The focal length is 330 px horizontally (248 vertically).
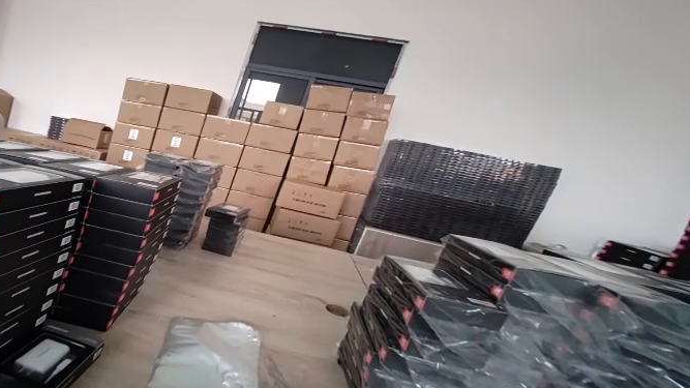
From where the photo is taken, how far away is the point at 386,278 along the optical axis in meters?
0.599

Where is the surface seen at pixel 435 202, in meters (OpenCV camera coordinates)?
(0.613, 0.069, 2.817)

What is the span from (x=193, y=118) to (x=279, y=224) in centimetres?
123.3

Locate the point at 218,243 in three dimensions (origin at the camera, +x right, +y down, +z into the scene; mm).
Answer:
(-363, 201, 945)

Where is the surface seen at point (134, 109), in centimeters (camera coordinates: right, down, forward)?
(-157.2, -86.3, 214.1)

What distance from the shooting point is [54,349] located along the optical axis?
386 millimetres

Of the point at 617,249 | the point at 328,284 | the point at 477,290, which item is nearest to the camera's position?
the point at 477,290

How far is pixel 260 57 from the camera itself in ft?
8.436

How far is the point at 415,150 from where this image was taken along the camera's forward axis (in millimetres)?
2798

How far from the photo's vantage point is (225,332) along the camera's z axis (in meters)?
0.594

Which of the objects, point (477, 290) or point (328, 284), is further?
point (328, 284)

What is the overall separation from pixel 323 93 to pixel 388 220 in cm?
127.0

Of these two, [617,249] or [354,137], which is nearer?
[617,249]

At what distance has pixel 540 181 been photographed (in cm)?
305.4

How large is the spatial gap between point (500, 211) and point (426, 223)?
53.4cm

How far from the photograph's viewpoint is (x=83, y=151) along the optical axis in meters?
2.357

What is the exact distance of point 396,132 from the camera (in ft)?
10.476

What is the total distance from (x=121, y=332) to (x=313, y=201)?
5.604 feet

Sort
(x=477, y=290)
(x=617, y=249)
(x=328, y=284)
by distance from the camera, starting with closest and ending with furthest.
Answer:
(x=477, y=290) < (x=328, y=284) < (x=617, y=249)

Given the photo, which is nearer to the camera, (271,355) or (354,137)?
(271,355)

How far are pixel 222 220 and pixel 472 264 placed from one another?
62.1 cm

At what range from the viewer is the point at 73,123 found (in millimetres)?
2439

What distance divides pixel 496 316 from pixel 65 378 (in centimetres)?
54.5
